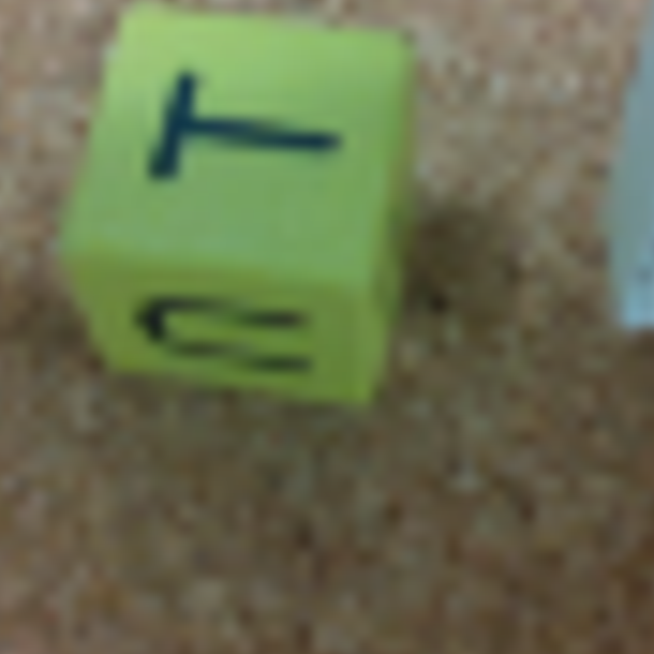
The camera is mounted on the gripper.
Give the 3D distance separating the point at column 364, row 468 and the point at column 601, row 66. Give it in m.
Approx. 0.069 metres.

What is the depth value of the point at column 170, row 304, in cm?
Approx. 17.9 centimetres.

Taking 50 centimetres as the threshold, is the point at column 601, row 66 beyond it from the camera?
No.

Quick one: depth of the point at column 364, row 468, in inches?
Approx. 7.6 inches.

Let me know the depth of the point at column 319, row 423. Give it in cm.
Approx. 19.7 centimetres.

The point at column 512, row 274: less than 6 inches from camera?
No.

